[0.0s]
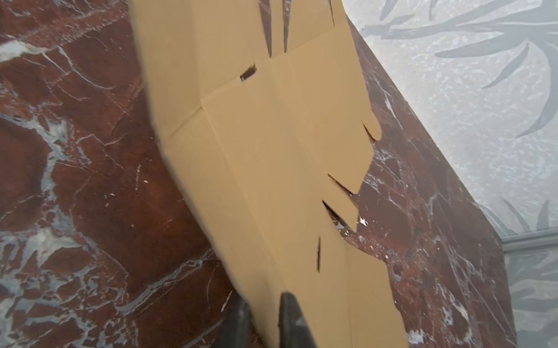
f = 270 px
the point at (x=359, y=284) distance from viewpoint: 30.5 cm.
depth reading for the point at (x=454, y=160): 69.1 cm.
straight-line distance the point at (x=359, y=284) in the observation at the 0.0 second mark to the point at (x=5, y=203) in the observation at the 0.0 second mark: 29.8 cm.
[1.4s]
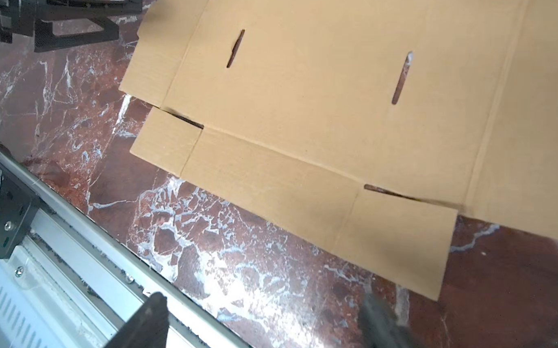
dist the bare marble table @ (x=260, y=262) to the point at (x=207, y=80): 16.0 cm.
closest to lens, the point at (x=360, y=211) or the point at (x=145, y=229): The point at (x=360, y=211).
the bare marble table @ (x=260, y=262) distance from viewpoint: 20.4 cm.
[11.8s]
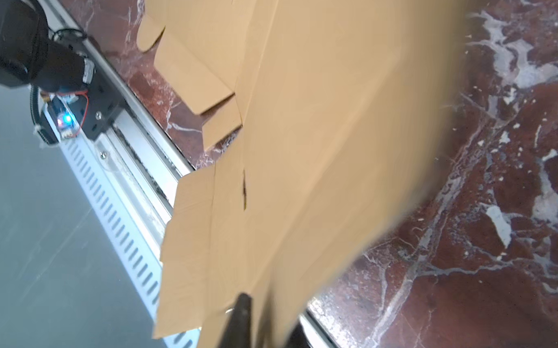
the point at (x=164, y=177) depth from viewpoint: 31.7 cm.
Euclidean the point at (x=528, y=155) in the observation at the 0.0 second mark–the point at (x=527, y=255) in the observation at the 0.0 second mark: 23.5 cm.
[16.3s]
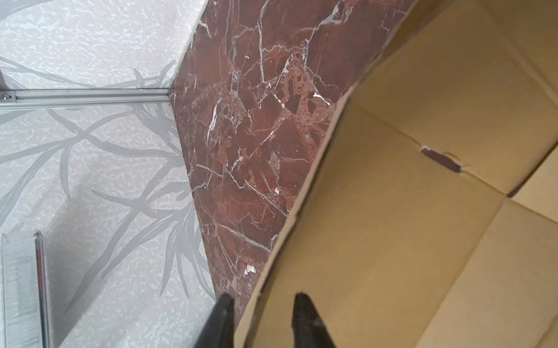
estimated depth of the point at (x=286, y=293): 10.0 cm.
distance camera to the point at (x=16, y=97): 58.6 cm.
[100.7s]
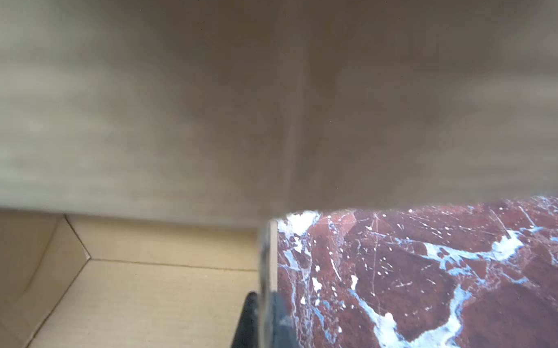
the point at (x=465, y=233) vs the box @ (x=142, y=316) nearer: The box @ (x=142, y=316).
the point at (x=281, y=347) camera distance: 7.2 cm.
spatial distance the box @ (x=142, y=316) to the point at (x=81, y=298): 4.7 cm.
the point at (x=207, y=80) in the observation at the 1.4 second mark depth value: 25.2 cm.
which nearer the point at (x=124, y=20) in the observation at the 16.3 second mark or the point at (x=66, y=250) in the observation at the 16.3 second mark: The point at (x=124, y=20) in the observation at the 16.3 second mark.
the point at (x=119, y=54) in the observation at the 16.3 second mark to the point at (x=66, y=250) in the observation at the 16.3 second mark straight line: 44.0 cm.
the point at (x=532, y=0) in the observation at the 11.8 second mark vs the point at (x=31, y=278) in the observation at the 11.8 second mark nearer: The point at (x=532, y=0) in the observation at the 11.8 second mark.
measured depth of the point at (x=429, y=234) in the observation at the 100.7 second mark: 25.0 cm.
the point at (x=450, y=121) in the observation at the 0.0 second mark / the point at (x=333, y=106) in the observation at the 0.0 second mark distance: 41.4 cm.
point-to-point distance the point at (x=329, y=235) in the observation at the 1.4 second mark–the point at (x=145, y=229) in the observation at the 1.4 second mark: 16.2 cm.
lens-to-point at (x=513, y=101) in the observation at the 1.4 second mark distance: 17.2 cm.
